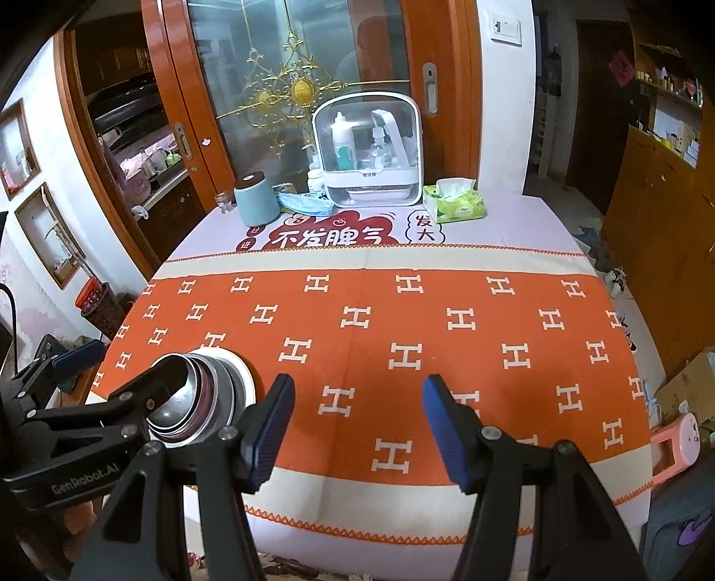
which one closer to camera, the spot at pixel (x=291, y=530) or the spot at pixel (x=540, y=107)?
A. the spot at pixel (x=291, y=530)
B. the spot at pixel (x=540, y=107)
A
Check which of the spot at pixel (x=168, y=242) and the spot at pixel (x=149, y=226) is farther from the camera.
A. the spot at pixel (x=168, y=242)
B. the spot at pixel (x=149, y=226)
A
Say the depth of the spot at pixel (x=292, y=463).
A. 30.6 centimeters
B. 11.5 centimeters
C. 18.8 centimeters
A
